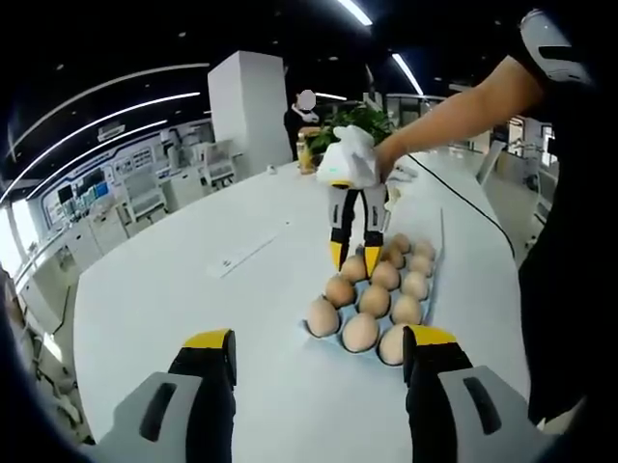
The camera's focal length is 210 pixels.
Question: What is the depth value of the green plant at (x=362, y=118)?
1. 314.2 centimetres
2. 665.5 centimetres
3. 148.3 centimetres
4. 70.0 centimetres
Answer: 4. 70.0 centimetres

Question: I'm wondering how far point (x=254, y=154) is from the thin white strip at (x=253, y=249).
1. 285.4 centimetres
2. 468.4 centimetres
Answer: 1. 285.4 centimetres

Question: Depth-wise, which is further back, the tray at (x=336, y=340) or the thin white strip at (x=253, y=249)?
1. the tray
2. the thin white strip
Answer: 2. the thin white strip

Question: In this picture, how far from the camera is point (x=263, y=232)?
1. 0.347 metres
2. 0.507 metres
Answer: 2. 0.507 metres

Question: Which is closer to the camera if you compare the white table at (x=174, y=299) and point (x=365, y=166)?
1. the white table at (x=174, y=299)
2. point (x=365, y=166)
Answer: 2. point (x=365, y=166)

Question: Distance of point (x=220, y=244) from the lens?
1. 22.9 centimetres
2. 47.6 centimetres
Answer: 2. 47.6 centimetres

